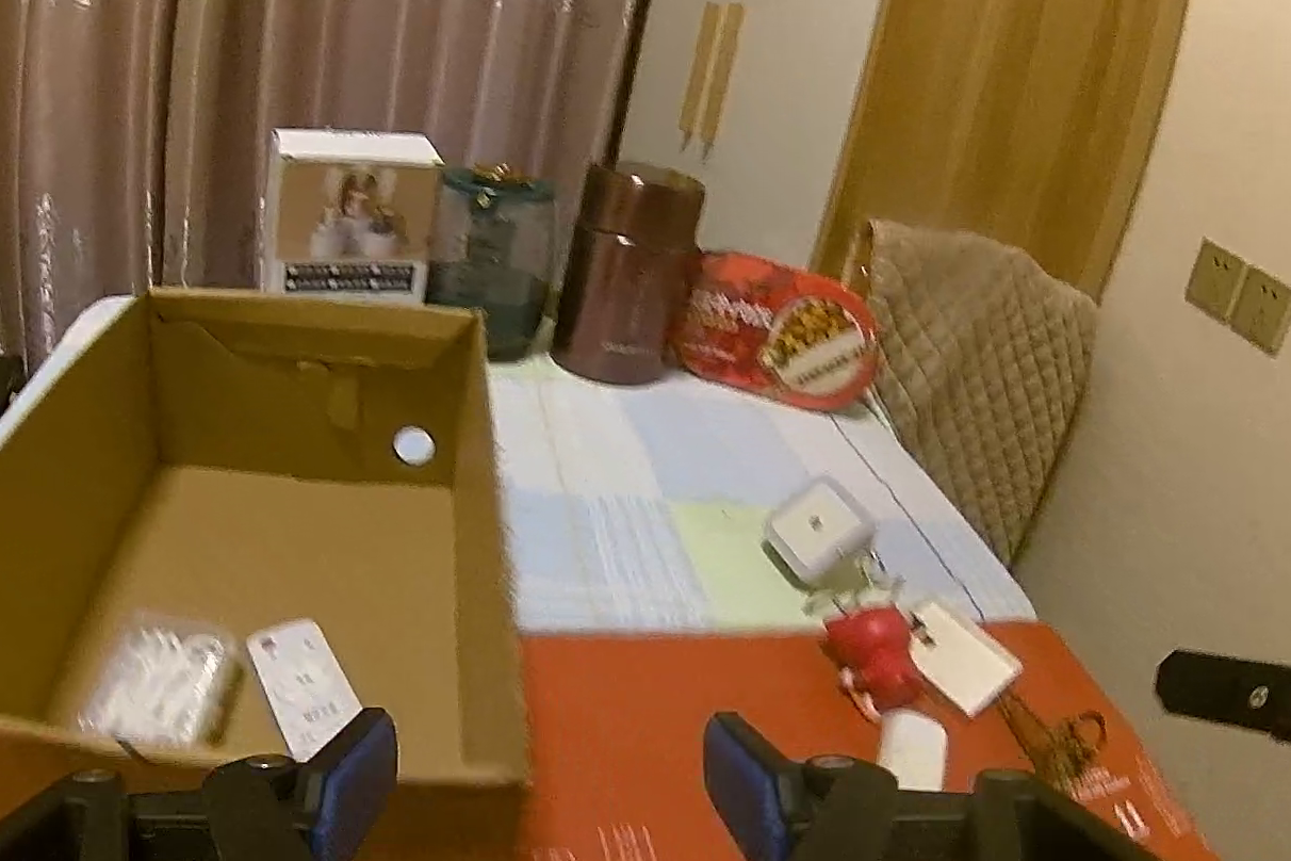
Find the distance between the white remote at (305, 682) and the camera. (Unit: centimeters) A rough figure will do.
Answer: Maybe 36 centimeters.
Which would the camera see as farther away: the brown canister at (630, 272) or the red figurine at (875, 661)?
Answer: The brown canister is further away.
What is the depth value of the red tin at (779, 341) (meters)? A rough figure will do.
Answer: Looks like 0.73 meters.
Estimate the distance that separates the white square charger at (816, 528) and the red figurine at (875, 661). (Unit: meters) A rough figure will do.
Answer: Roughly 0.12 meters in a straight line.
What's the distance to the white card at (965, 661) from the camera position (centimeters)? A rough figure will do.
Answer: That's 48 centimeters.
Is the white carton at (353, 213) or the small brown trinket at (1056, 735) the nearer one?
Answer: It looks like the small brown trinket is nearer.
